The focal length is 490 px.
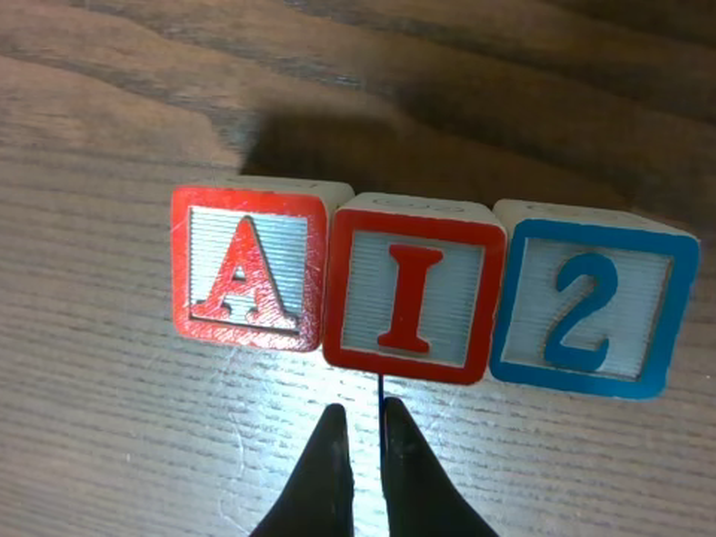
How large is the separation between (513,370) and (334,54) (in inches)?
2.99

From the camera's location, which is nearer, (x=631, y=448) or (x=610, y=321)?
(x=610, y=321)

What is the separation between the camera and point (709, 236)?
10.4 centimetres

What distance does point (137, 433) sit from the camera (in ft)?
0.45

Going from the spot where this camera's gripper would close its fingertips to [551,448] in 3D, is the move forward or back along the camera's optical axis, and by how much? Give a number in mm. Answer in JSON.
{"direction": "forward", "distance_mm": 26}

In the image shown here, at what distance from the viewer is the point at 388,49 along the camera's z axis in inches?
4.12

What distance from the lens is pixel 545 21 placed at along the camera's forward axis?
9.9cm

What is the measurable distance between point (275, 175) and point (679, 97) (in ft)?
0.29

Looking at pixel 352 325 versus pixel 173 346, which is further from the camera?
pixel 173 346

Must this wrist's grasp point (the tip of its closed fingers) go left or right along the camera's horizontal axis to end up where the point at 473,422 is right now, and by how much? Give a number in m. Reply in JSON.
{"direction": "right", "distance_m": 0.031}

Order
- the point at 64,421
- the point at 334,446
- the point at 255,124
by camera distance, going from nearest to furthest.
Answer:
the point at 334,446, the point at 255,124, the point at 64,421

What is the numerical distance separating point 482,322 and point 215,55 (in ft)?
0.28

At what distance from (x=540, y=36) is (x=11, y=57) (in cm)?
12.5

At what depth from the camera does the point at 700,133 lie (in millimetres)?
100

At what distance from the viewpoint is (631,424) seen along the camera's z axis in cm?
11.6

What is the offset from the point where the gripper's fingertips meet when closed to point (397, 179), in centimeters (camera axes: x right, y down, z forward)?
(1.1, -5.5, 1.6)

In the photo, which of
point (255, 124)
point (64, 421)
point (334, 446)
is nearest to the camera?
point (334, 446)

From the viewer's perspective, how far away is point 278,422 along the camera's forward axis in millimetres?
130

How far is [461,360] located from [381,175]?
0.154 ft

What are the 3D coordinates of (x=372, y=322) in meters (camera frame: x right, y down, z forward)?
(0.003, 0.010, 0.087)

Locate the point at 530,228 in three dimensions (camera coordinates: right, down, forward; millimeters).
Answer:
(28, -7, 80)

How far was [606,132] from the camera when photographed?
0.10 m

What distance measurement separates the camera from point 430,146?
4.25 inches

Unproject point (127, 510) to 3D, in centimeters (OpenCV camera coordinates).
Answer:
(-7.0, 7.4, 14.5)

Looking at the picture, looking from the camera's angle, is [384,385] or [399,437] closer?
[399,437]

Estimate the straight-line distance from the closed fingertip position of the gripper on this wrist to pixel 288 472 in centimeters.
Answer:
4.8
